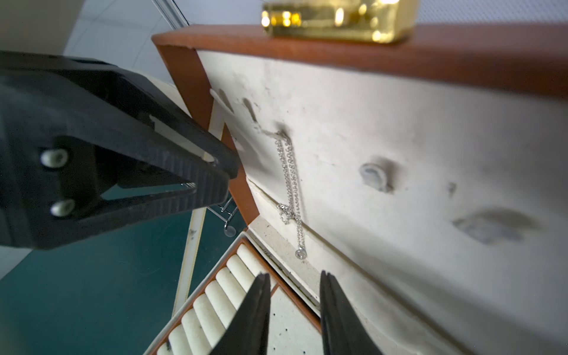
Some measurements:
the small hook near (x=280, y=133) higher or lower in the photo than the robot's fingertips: Higher.
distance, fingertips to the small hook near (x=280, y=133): 2.7 in.
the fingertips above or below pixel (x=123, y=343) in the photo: Above.
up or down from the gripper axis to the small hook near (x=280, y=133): Up.
